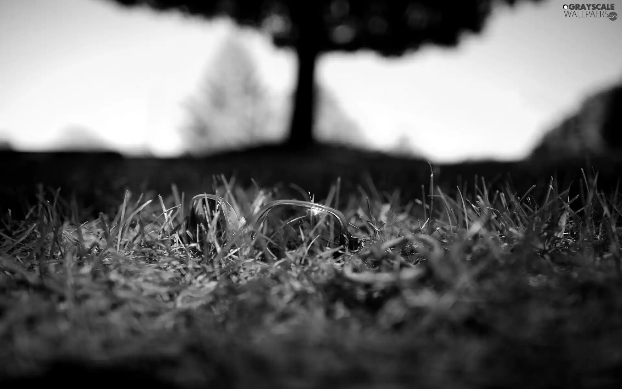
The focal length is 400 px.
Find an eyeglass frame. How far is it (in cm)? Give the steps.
Pixel: (264, 211)
Opposite edges: (190, 205), (361, 239)
Apparent span = sqrt((361 - 190)^2 + (239 - 205)^2) = 174 px
Physical span ≈ 12.6 cm
Distance from the camera = focal length * physical span / apparent span = 400 * 12.6 / 174 = 29.0 cm
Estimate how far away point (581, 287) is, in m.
0.209
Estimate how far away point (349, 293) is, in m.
0.222
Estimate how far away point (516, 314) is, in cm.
18.5
